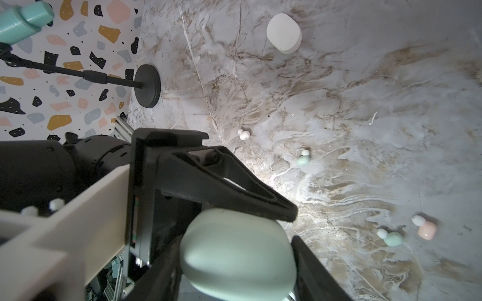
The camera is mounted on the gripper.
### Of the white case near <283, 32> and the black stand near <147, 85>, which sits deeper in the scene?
black stand

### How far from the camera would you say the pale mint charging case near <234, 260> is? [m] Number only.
0.075

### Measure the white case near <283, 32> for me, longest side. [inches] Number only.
2.5

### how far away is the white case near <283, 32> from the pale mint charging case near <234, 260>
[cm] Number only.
29.6

